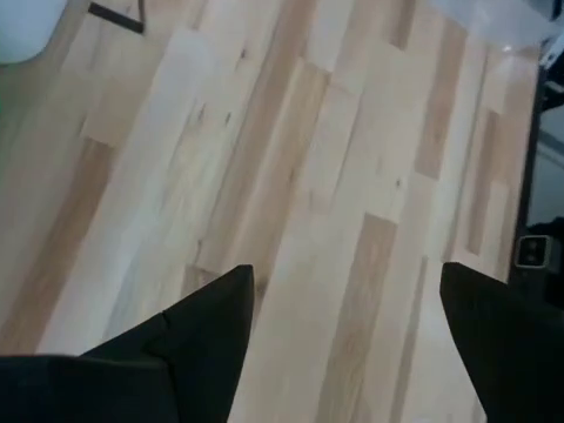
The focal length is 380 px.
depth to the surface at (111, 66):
38.6cm.
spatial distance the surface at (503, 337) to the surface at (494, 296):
0.9cm.
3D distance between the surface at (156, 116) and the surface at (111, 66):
6.4cm.
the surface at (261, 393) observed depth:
38.0cm.
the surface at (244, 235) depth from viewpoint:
39.9cm.
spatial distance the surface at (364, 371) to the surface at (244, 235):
20.2cm.
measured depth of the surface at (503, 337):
7.4cm.
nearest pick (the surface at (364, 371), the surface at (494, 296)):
The surface at (494, 296).
